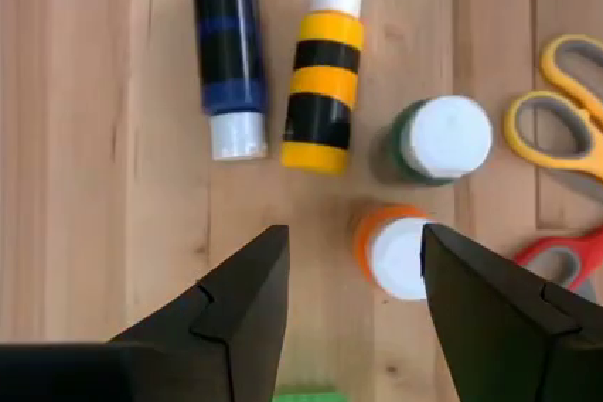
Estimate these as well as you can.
The yellow-and-black tube at [324, 71] — how far ahead of the fingertips along the approach axis?
a) 3.3 inches
b) 5.0 inches
c) 11.2 inches
d) 7.5 inches
-> b
In the wrist camera image, does the gripper need to move up or down to point straight at the yellow-and-black tube at [324, 71]?
a) up
b) down
-> a
Are the gripper fingertips closer than 2.9 inches to the orange bottle at [398, 252]?
a) No
b) Yes
-> b
Are my fingertips within 9.8 inches of the dark blue tube at [230, 54]?
a) No
b) Yes
-> b
how far forward along the gripper's axis is the green bottle at [438, 139] relative to the finger tips
a) 1.2 inches
b) 1.9 inches
-> b
How far left or right should I steer the arm to line up with the yellow-and-black tube at [324, 71], in inches?
-> 0.3 inches to the left.
